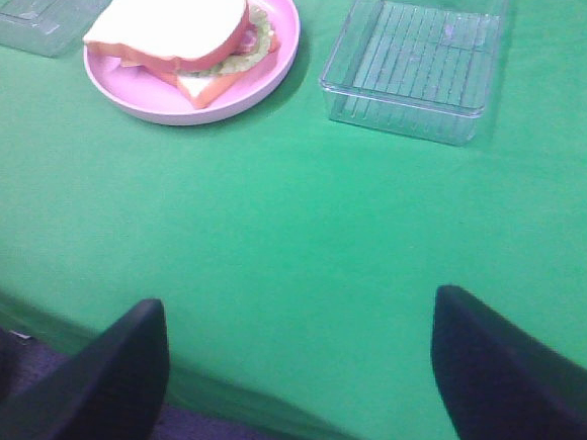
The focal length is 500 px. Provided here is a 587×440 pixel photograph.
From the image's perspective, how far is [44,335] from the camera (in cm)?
39.8

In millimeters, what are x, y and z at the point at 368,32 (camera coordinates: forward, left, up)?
(501, -75, 188)

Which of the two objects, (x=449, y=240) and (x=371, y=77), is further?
(x=371, y=77)

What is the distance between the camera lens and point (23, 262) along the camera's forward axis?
396 millimetres

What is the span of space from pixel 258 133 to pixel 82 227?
6.53 inches

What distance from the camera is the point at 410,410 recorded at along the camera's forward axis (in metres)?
0.322

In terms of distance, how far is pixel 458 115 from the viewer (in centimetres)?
39.2

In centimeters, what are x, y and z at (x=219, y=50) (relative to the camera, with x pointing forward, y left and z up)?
(44.4, 6.6, 15.1)

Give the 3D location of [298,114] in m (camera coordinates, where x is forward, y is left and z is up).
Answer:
(0.454, -0.004, 0.095)

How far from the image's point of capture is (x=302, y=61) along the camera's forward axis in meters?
0.489

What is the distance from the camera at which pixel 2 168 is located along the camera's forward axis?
445 mm

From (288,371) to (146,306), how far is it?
243 millimetres

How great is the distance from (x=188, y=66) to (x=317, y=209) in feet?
0.574

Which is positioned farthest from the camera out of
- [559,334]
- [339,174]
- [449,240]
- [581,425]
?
[339,174]

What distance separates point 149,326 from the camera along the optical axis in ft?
0.349

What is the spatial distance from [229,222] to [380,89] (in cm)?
18.8

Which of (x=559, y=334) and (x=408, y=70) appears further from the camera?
(x=408, y=70)

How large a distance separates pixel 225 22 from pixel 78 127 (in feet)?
0.544

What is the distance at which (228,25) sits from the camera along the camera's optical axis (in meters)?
0.456

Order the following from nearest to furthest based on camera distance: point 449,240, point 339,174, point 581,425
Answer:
point 581,425 < point 449,240 < point 339,174

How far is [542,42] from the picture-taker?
47.8cm

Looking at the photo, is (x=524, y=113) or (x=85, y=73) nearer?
(x=524, y=113)

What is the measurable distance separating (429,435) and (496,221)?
0.536 ft
